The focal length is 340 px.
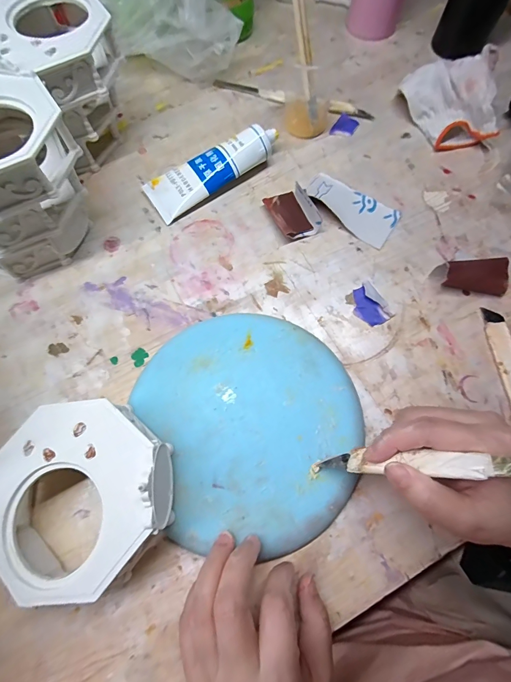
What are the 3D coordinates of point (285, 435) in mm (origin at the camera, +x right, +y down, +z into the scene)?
(23, 70, 253)

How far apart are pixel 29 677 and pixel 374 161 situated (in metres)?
0.523

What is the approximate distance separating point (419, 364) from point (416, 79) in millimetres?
326

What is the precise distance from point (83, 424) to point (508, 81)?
60.3 centimetres

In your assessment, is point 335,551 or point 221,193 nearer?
point 335,551

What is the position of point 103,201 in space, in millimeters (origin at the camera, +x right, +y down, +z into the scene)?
(-159, -145, 353)

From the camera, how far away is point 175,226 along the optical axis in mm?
342

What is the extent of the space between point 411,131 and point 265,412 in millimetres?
366

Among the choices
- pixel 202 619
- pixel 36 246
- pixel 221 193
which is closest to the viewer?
pixel 202 619

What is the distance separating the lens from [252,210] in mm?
347

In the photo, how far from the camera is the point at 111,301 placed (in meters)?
0.312

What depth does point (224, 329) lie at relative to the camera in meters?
0.284

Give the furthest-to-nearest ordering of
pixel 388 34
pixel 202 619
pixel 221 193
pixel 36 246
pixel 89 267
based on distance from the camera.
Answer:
pixel 388 34
pixel 221 193
pixel 89 267
pixel 36 246
pixel 202 619

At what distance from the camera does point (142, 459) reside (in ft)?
0.694

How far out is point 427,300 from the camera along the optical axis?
0.311 metres

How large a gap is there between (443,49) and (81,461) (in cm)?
61.9

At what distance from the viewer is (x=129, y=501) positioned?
20.6 cm

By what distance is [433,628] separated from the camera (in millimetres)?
340

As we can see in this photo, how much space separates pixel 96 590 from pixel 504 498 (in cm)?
23.8

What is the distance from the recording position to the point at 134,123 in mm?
394

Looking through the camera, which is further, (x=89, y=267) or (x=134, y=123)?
(x=134, y=123)

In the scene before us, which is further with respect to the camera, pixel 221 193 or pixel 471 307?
pixel 221 193

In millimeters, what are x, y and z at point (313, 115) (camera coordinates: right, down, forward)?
(64, -248, 372)
